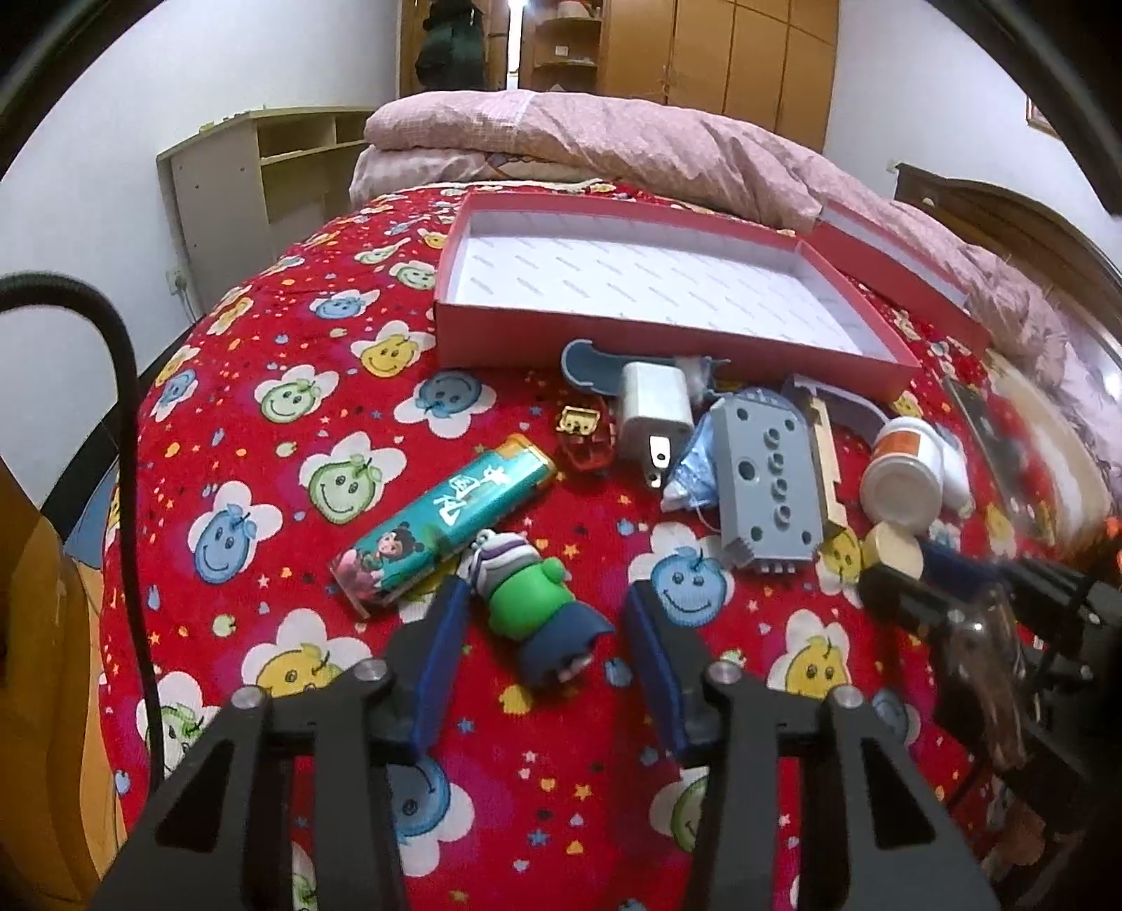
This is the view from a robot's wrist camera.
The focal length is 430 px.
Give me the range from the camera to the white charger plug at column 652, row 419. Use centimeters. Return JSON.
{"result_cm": 14.2}
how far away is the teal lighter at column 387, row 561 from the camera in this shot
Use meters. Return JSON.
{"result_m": 0.120}
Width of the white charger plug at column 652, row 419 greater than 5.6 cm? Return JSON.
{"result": false}
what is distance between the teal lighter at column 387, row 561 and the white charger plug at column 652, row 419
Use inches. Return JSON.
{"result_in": 3.8}
